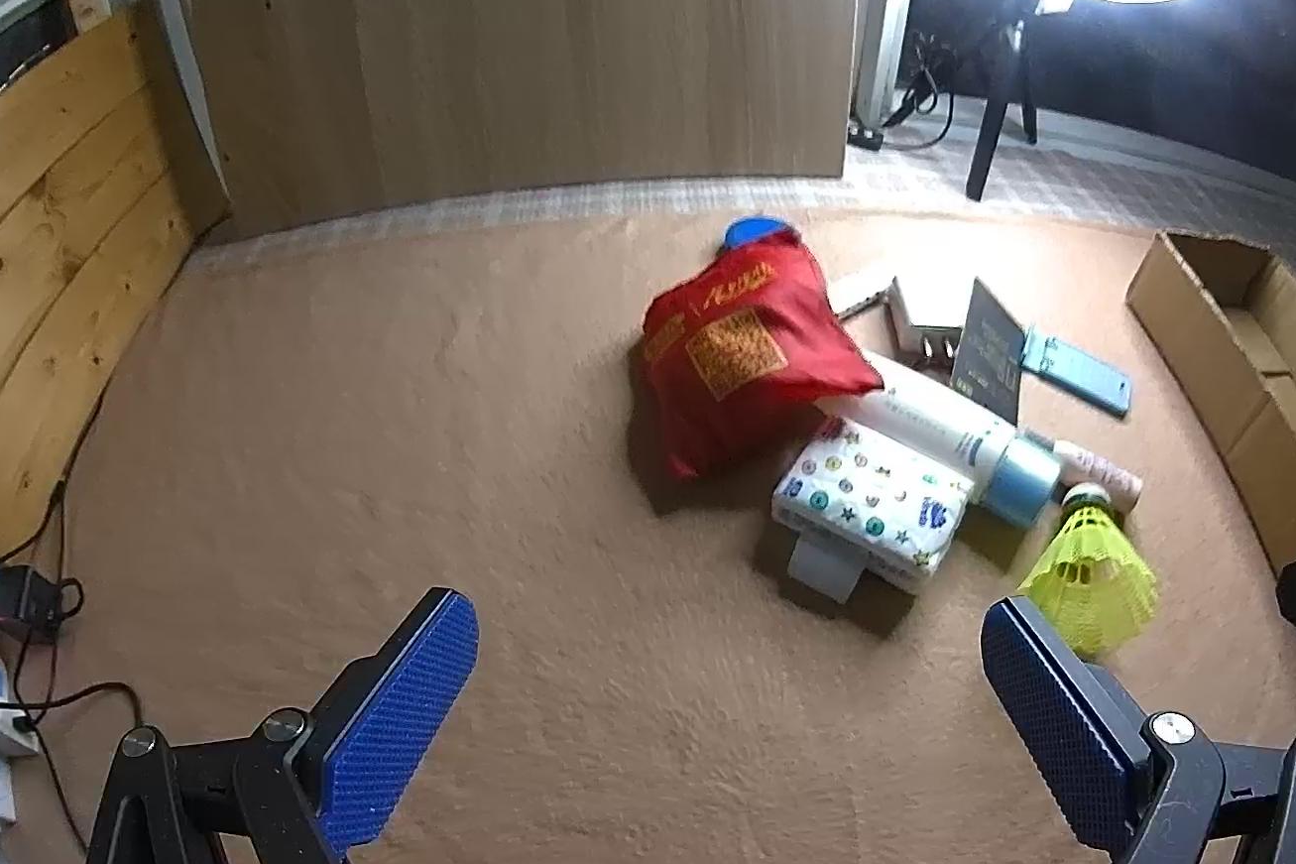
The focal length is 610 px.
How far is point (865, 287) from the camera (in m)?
0.36
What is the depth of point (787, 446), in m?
0.29
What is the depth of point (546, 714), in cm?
21.1
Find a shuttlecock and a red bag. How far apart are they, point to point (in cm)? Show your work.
Shuttlecock: pixel (1088, 581), depth ≈ 20.8 cm
Red bag: pixel (747, 340), depth ≈ 26.7 cm
Offset in the image plane ≈ 16.9 cm
Depth offset = 26.7 − 20.8 = 5.9 cm
Straight-line distance = √(offset in the image plane² + depth offset²) = √(16.9² + 5.9²) = 17.9 cm
